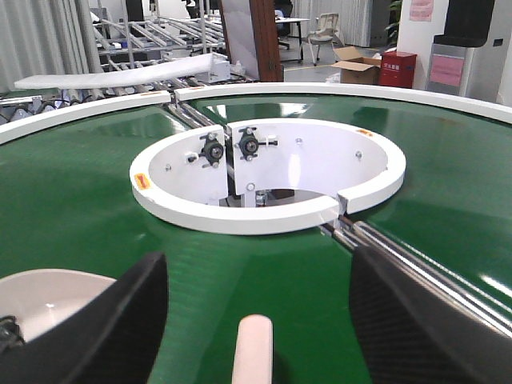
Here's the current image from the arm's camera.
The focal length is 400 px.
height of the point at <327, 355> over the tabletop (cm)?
Roughly 0.0 centimeters.
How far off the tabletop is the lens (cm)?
Roughly 39.7 centimeters.
